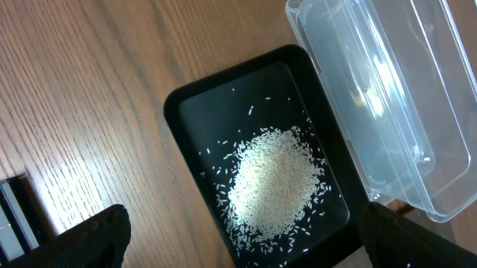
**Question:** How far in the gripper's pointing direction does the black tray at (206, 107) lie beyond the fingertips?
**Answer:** 21.9 cm

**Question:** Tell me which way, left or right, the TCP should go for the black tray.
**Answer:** left

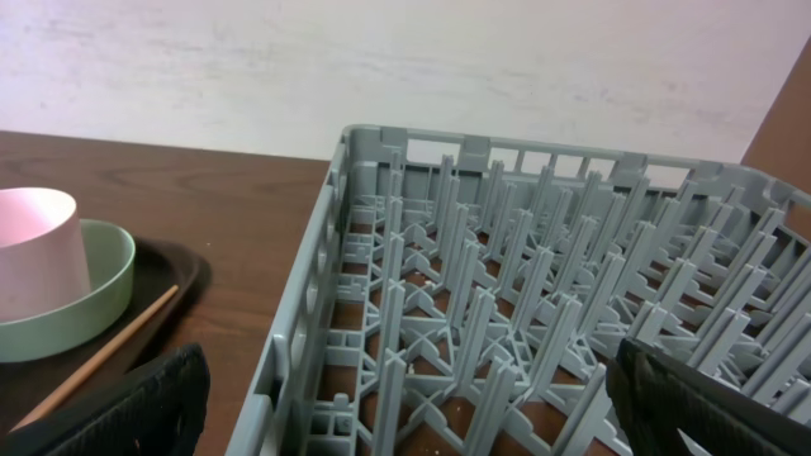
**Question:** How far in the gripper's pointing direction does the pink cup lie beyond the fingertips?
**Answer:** 14.3 cm

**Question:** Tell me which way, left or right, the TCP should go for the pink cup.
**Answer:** left

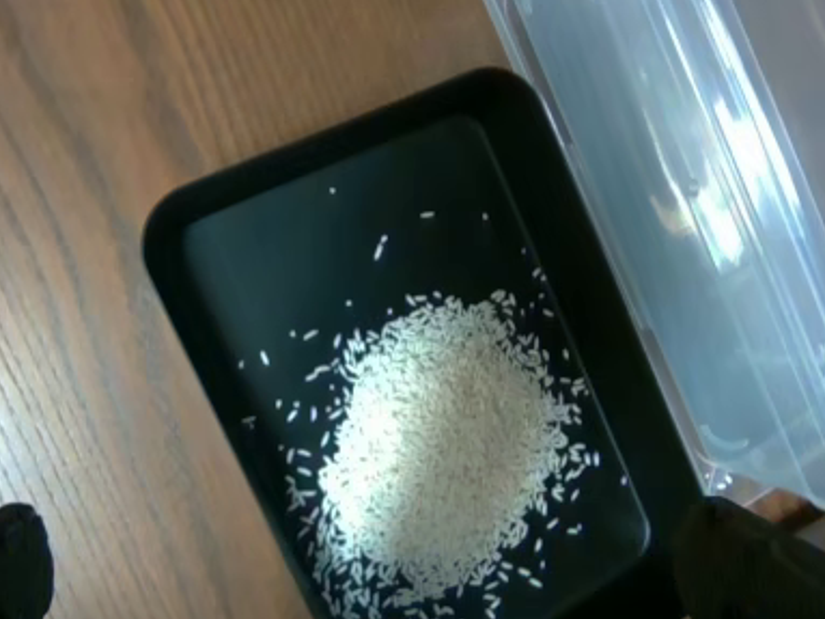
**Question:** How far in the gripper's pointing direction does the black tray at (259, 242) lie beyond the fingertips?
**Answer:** 21.8 cm

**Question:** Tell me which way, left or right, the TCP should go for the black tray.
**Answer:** left

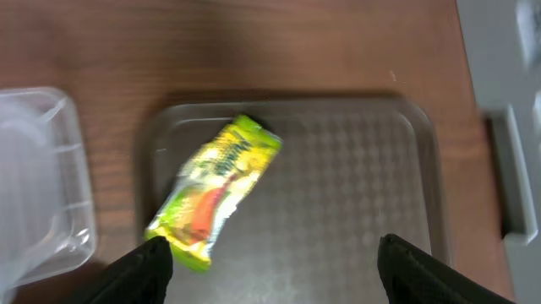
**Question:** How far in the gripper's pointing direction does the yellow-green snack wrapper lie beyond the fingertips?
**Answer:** 13.3 cm

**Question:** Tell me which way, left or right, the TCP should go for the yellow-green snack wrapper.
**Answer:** left

